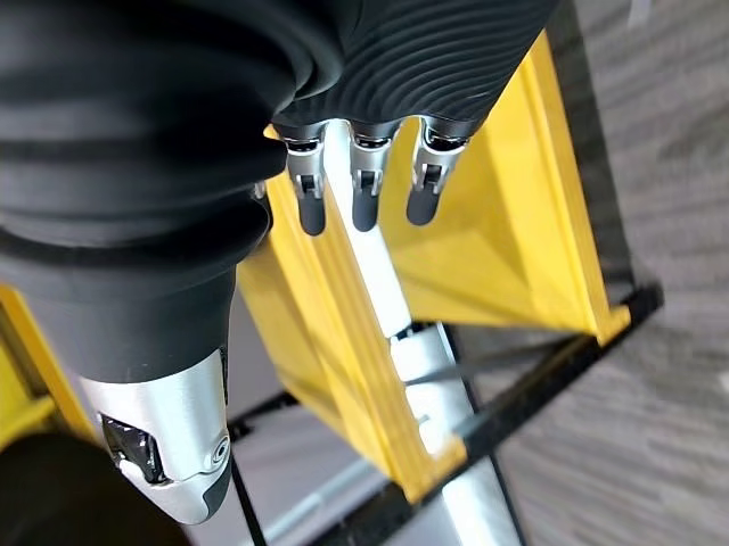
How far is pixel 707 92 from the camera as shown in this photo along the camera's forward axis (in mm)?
444

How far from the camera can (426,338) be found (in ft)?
3.692

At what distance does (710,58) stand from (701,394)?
0.503 m

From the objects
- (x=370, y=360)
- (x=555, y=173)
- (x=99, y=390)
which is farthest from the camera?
(x=555, y=173)

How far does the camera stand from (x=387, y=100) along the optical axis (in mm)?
92

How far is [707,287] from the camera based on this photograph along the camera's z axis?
0.526m

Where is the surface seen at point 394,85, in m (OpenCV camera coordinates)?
(0.011, -0.049, 0.087)

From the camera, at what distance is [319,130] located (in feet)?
0.451

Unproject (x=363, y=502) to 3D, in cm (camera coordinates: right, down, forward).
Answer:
(1.6, 21.4, 36.4)

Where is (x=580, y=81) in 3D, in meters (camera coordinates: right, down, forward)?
(0.361, -0.326, 0.559)

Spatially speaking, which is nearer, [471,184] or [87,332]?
[87,332]

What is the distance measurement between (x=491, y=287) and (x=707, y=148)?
1.075 feet

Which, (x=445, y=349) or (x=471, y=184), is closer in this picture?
(x=471, y=184)

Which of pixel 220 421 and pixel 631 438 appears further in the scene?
pixel 631 438

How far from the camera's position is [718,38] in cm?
41.5

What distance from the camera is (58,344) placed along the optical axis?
65mm

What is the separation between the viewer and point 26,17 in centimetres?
3.6

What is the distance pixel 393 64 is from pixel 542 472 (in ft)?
3.932

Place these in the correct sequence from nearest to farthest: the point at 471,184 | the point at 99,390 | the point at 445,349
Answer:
the point at 99,390 → the point at 471,184 → the point at 445,349

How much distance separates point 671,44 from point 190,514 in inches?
27.35

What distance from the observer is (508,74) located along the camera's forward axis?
92 mm

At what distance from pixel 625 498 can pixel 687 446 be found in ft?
0.796

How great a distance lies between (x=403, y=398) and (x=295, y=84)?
315 millimetres
